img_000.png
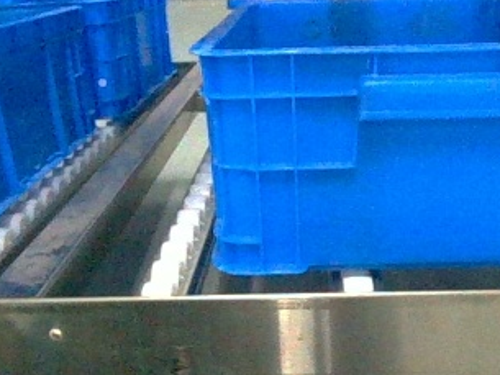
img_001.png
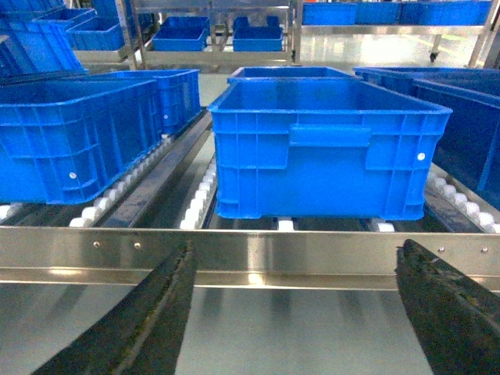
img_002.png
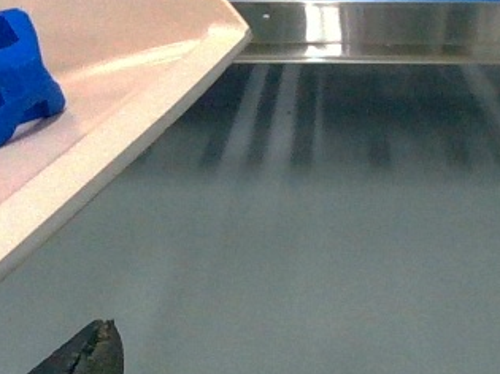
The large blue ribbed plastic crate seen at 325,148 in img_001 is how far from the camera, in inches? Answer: 16.4
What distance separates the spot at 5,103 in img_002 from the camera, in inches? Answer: 10.9
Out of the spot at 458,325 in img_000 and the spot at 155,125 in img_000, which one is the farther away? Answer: spot at 155,125 in img_000
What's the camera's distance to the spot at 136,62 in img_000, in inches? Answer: 41.2
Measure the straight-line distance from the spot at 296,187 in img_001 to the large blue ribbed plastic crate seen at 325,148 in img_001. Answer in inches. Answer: 2.7
